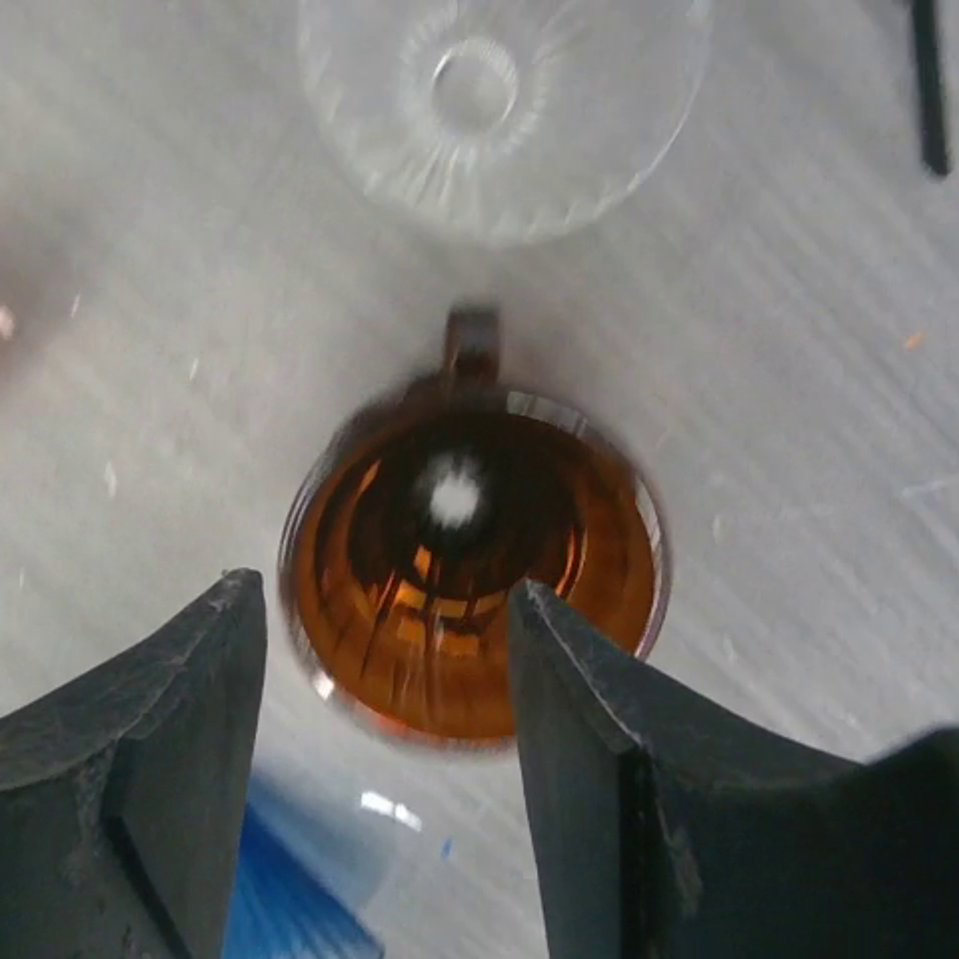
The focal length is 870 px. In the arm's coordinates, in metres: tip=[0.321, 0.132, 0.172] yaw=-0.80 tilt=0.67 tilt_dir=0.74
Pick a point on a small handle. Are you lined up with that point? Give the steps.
Small handle: pixel (472, 320)
Where the gripper would land, going straight down: (380, 483)
Offset right in the image: about 0.025 m
Offset up in the image: about 0.046 m
Image right, in the arm's axes = (cos(yaw), sin(yaw)) = (cos(-0.80), sin(-0.80)) = (0.697, -0.717)
Image up, in the arm's axes = (-sin(yaw), cos(yaw)) = (0.717, 0.697)
Move = offset right * image right + offset up * image up = 0.025 * (0.697, -0.717) + 0.046 * (0.717, 0.697) = (0.050, 0.014) m
Target = tip + move = (0.321, 0.132) + (0.050, 0.014) = (0.371, 0.146) m
Length of the move = sqrt(0.050^2 + 0.014^2) = 0.052 m
Lined up (within 0.02 m)? 0.052 >= 0.02, so no
